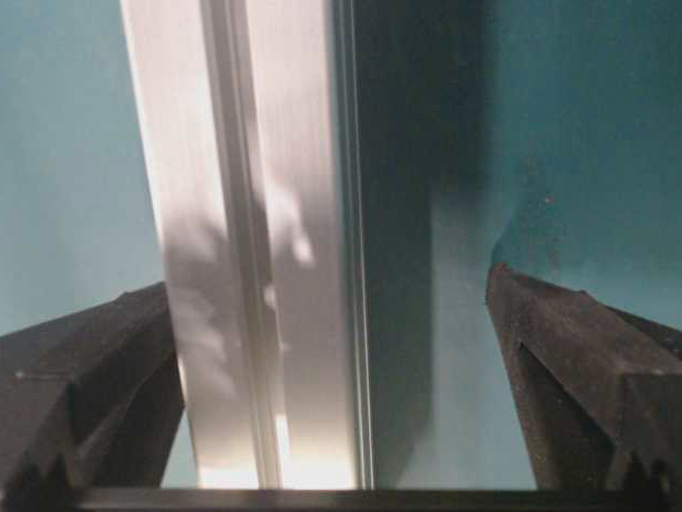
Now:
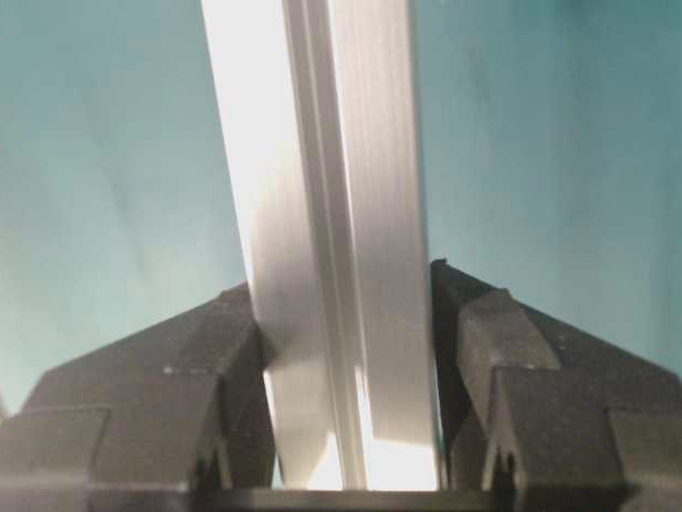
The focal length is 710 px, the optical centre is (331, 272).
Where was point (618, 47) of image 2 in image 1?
out of view
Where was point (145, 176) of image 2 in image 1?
out of view
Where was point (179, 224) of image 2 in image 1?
out of view
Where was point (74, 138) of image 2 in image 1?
out of view
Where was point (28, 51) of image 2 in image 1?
out of view
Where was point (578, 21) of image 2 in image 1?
out of view
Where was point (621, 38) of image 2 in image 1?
out of view
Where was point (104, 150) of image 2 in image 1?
out of view
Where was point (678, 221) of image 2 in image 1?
out of view
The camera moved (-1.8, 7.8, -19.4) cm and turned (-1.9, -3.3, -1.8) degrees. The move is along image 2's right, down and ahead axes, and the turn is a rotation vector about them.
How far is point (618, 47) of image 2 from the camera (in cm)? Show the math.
Same point in image 1: out of view, so can't triangulate
Estimated depth ~ 33.6 cm
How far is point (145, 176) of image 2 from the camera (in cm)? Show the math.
Same point in image 1: out of view, so can't triangulate
Estimated depth ~ 39.5 cm
